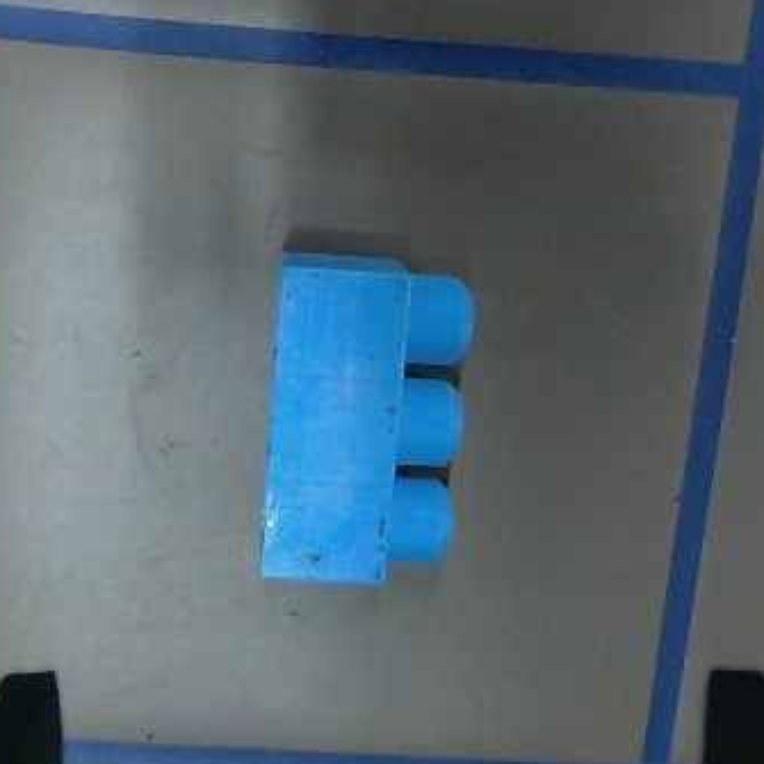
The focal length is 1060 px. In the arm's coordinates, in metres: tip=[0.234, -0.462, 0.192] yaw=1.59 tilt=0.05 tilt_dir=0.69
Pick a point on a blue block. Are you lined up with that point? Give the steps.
Blue block: pixel (359, 445)
Spot straight below the gripper: (336, 428)
Gap right in the image ≈ 0.007 m
Gap up in the image ≈ -0.005 m
Image right, in the arm's axes = (cos(yaw), sin(yaw)) = (cos(1.59), sin(1.59)) = (-0.019, 1.000)
Image up, in the arm's axes = (-sin(yaw), cos(yaw)) = (-1.000, -0.019)
Move = gap right · image right + gap up · image up = 0.007 · (-0.019, 1.000) + (-0.005) · (-1.000, -0.019) = (0.005, 0.007) m
Target = tip + move = (0.234, -0.462) + (0.005, 0.007) = (0.239, -0.455) m
Length of the move = √(0.005² + 0.007²) = 0.009 m
Lined up (within 0.02 m)? 0.009 < 0.02, so yes
